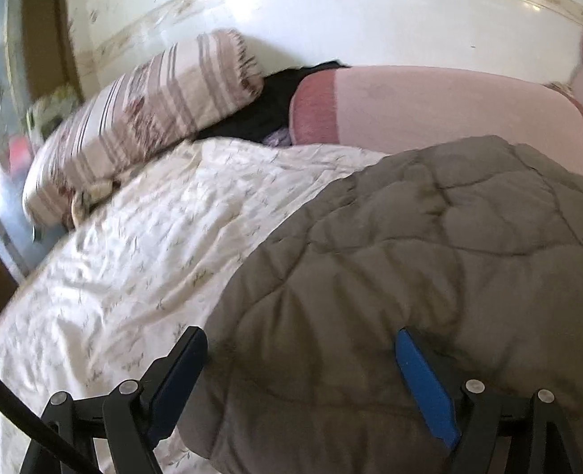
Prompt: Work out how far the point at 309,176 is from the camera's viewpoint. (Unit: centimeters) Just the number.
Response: 48.2

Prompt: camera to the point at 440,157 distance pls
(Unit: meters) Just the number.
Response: 0.218

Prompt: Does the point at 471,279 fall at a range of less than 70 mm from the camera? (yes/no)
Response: No.

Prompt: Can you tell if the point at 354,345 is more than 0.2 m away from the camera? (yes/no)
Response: No.

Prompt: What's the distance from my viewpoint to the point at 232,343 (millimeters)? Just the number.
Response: 122

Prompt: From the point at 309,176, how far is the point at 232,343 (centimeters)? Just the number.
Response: 39.8

